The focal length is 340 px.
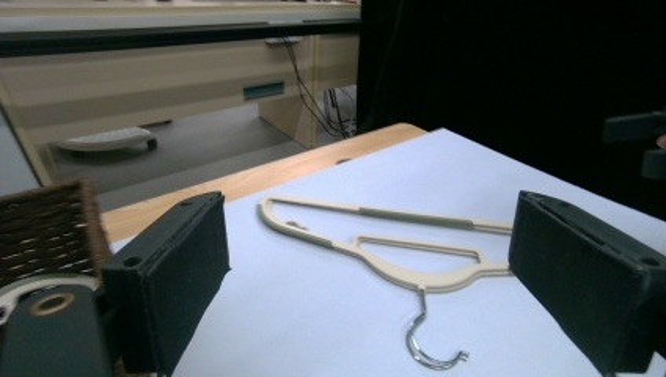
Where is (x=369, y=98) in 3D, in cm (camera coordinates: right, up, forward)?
(17.4, 43.2, 163.0)

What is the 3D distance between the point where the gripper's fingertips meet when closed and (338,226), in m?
0.325

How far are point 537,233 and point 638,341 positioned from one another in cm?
2.9

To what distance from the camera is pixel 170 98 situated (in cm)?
136.7

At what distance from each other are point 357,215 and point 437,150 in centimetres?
26.6

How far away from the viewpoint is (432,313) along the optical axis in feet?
1.102

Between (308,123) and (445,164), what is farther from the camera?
(308,123)

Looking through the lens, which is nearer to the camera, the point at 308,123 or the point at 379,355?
the point at 379,355

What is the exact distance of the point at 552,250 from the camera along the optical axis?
8.0 cm

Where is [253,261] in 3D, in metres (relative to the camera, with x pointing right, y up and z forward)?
(-0.089, -0.081, 0.378)

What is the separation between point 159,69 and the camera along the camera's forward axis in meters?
1.292

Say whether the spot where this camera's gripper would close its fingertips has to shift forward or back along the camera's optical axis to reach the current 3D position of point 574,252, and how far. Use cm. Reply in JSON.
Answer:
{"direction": "back", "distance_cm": 4.0}

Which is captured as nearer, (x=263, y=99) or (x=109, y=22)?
(x=109, y=22)

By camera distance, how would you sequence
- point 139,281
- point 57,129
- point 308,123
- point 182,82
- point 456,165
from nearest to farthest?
point 139,281
point 456,165
point 57,129
point 182,82
point 308,123

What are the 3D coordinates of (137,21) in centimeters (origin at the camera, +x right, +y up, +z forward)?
(-64.7, 55.2, 111.4)

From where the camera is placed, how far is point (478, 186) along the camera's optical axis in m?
0.538

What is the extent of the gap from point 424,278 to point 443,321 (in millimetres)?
48

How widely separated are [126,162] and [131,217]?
1.478 meters

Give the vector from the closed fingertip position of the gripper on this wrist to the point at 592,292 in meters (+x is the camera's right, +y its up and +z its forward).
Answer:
(0.043, -0.014, -0.045)

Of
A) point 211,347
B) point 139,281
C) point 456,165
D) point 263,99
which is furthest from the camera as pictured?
point 263,99

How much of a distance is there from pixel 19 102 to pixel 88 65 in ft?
0.770

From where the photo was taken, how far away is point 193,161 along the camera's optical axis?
5.768 feet

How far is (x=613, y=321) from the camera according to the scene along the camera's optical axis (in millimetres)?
64

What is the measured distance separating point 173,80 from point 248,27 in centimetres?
44.0

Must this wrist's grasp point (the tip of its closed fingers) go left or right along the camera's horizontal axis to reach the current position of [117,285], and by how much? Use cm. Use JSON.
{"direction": "left", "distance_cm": 4.8}

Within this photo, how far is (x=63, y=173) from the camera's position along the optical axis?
5.216ft

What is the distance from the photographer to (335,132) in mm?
2049
